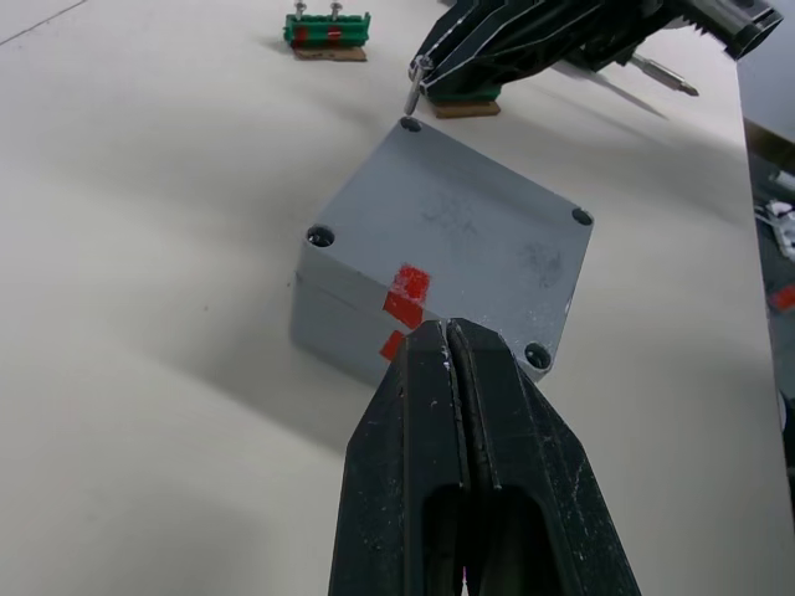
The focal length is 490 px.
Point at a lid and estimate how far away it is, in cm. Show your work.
Position in the image: (460, 242)
Edge pixels: (342, 191), (567, 304)
Apparent span = √((567 - 342)² + (304 - 191)²) = 252 px
Real span ≈ 7.4 cm
Depth = focal length × real span / apparent span = 490 × 7.4 / 252 = 14.4 cm
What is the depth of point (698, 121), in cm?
35.9
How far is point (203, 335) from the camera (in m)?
0.16
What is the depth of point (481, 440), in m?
0.06
